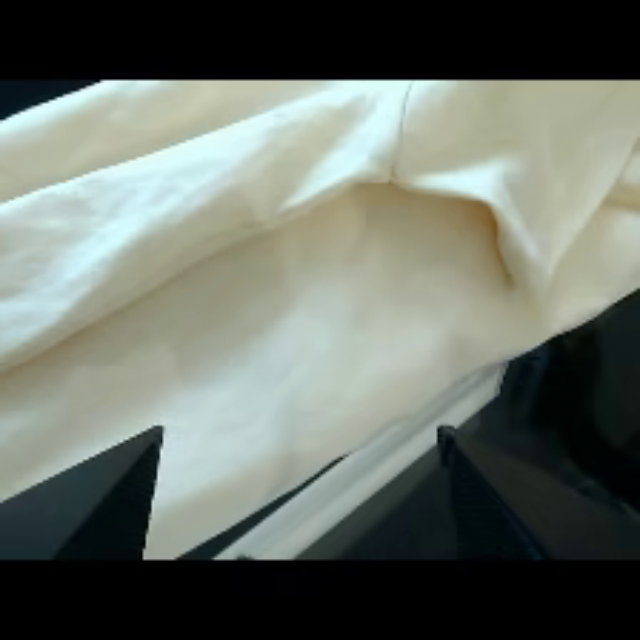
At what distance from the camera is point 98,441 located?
24.7 centimetres

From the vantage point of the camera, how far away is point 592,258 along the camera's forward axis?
331 millimetres

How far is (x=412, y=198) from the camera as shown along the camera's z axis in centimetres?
30.0

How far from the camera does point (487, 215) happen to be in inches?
12.17

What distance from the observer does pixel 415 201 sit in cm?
30.0

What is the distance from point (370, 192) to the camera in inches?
11.52

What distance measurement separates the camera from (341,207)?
287 mm

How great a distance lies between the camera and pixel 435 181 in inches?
11.57
